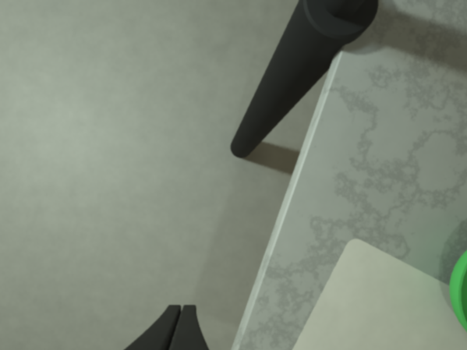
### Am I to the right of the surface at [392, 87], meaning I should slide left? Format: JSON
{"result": false}

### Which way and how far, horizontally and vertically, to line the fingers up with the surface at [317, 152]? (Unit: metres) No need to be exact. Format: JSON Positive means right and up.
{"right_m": 0.15, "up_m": 0.12}

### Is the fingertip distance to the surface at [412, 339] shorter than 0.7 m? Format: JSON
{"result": true}

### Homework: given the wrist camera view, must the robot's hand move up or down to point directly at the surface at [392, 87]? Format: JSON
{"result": "up"}

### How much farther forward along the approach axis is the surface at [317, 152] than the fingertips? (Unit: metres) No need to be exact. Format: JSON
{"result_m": 0.25}

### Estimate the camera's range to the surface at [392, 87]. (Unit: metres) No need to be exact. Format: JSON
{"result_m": 0.40}

